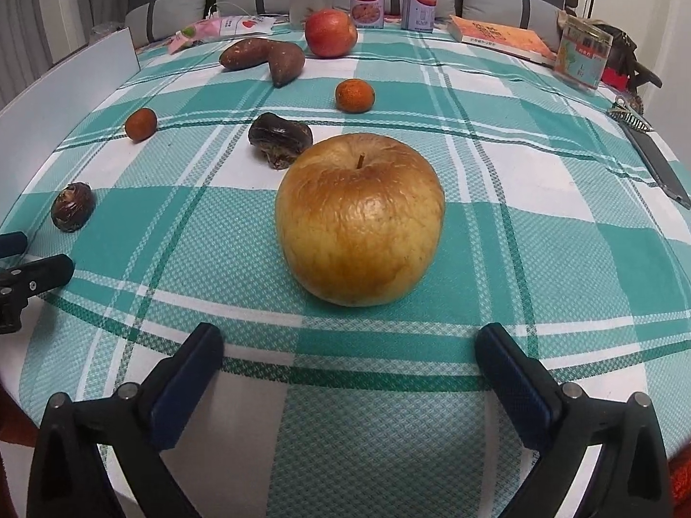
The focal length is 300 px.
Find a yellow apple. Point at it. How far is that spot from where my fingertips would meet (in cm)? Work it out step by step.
Where the fingertips would meet: pixel (350, 322), depth ~ 12.9 cm
Yellow apple: pixel (361, 203), depth ~ 8.8 cm
Ahead = object depth - fingertip depth = 8.8 - 12.9 = -4.1 cm
Right of the fingertips ~ 0.3 cm
Down from the fingertips ~ -4.8 cm
Distance = sqrt(ahead**2 + right**2 + down**2) = sqrt((-4.1)**2 + 0.3**2 + (-4.8)**2) = 6.3 cm
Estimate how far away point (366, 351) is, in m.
0.107
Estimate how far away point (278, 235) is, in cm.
10.1
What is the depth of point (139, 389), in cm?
6.0
